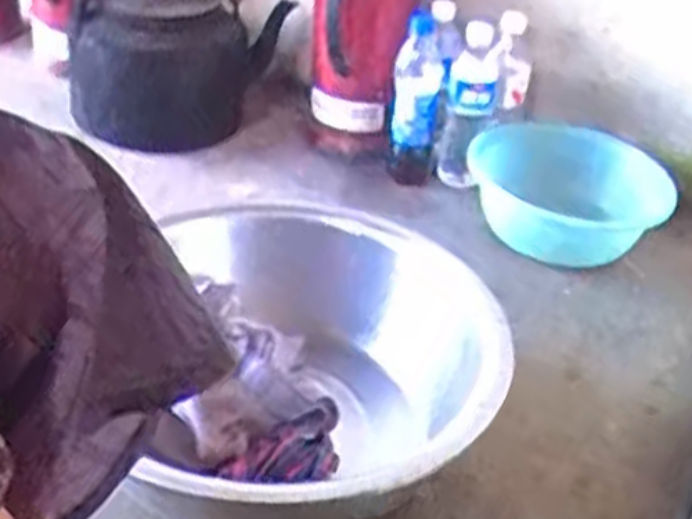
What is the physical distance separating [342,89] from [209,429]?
2.233 ft

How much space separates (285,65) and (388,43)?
10.28 inches

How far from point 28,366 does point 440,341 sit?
65.1cm

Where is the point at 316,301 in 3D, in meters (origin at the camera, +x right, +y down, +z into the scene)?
(-0.032, 0.046, 1.088)

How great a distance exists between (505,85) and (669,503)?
0.656 meters

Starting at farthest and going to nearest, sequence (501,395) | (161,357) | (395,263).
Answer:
(395,263) → (501,395) → (161,357)

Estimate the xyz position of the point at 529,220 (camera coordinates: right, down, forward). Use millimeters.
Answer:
(234, -49, 1243)

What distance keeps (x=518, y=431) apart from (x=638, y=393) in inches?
6.04

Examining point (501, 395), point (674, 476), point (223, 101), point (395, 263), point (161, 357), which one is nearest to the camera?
point (161, 357)

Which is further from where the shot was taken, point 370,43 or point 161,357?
point 370,43

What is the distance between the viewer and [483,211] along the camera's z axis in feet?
4.241

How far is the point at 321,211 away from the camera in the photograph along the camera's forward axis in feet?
3.571

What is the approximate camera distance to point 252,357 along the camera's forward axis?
89.9 centimetres

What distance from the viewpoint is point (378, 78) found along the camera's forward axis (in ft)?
4.427

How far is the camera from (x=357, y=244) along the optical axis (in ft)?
3.476

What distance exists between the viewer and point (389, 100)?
135.1cm

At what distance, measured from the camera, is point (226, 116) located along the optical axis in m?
1.545

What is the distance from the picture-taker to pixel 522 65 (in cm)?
139.2

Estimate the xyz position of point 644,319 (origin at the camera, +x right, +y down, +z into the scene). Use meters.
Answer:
(0.347, 0.069, 1.134)

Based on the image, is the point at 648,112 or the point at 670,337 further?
the point at 648,112

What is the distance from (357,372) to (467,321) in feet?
0.441

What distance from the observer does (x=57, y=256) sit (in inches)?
14.66

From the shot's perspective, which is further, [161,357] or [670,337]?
[670,337]
